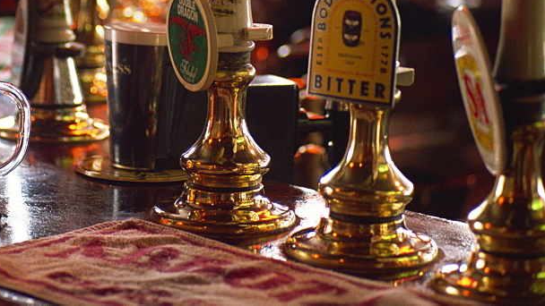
Q1. Report the depth value at the beer pull lever located at (367, 55). Answer in m. Return JSON.
A1. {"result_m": 1.26}

Q2. Roughly how long would you say the pump clip badge located at (478, 90) is? Answer in m. Return JSON.
A2. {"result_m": 0.13}

Q3. Estimate the physical length of the brass pump base located at (226, 167) from the picture. Answer in m. Return JSON.
A3. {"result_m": 0.16}

